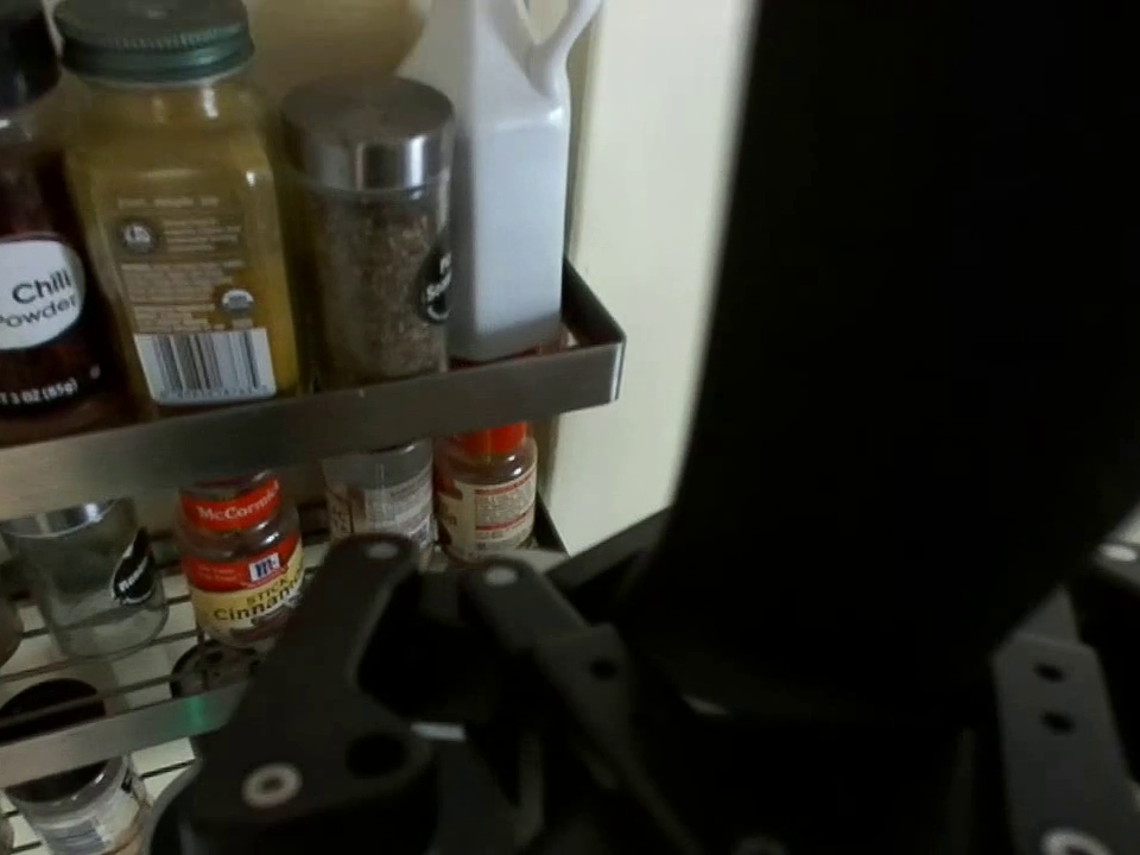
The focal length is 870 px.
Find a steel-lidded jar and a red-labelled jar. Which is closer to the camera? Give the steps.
Steel-lidded jar: at (366, 261), depth ≈ 23.2 cm
Red-labelled jar: at (242, 570), depth ≈ 31.7 cm
Comparison: 23.2 < 31.7
Closer: steel-lidded jar
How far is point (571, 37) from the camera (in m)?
0.237
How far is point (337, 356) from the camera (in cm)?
25.6
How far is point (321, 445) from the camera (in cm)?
26.4
